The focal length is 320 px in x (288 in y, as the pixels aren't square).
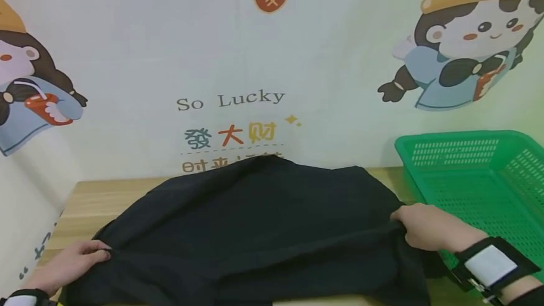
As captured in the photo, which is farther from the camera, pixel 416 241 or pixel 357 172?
pixel 357 172

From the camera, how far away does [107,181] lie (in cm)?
74.6

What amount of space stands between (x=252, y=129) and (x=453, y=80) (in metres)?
0.39

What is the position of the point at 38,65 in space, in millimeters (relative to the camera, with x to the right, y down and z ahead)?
(-413, -171, 515)

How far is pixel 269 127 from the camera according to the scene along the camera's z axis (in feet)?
2.30

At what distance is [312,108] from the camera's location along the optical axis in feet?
2.17

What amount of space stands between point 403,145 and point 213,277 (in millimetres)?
449

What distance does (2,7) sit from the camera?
1.426 feet

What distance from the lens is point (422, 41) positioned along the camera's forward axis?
564 millimetres

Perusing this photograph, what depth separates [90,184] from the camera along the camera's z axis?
28.95 inches

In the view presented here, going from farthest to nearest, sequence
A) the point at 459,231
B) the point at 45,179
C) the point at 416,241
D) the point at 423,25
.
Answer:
the point at 45,179, the point at 423,25, the point at 416,241, the point at 459,231

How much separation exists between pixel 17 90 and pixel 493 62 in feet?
2.82

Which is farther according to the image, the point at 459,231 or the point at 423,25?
the point at 423,25

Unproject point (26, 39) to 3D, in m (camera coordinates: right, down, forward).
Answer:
(-0.407, -0.209, 0.477)

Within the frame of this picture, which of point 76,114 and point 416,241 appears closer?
point 416,241

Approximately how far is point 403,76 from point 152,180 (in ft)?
2.00

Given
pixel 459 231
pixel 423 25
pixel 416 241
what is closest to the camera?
pixel 459 231

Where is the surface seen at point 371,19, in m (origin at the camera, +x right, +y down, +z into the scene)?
(0.165, -0.250, 0.539)

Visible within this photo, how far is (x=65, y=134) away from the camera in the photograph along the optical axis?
634 mm

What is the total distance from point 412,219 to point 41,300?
540 mm

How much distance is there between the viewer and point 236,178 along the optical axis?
0.70m

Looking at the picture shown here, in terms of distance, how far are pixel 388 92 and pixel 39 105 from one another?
67.7 cm

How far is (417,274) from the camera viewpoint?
21.12 inches
